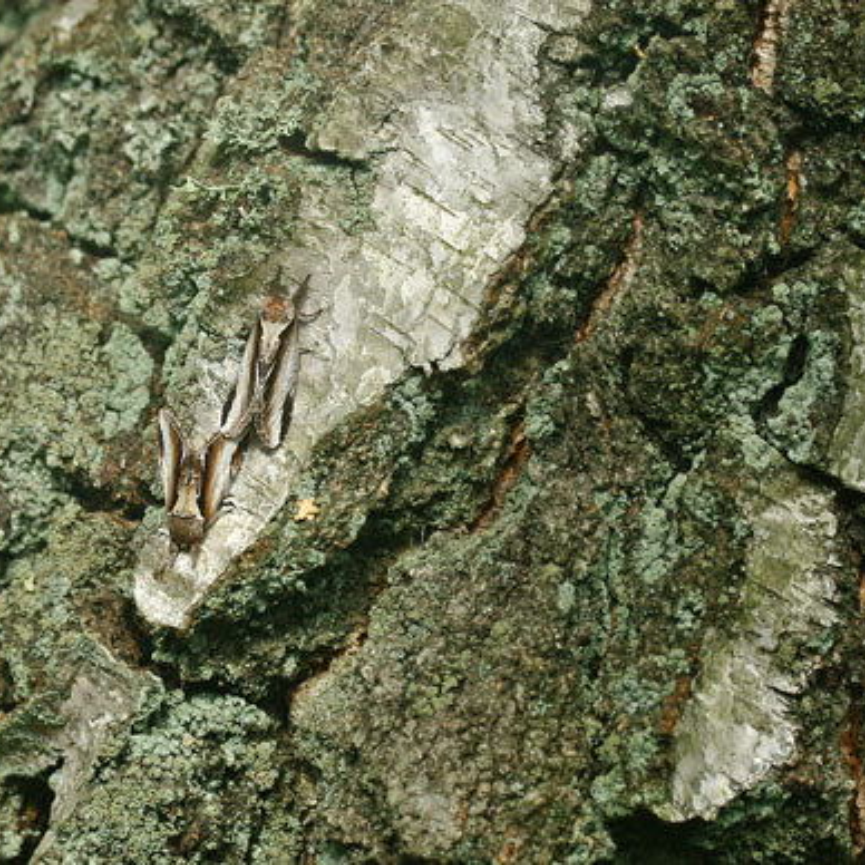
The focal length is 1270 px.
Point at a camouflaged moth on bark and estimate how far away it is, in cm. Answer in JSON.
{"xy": [266, 373], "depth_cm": 20.2}
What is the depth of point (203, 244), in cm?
21.2
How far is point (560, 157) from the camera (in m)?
0.201
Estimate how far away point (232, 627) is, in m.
0.201
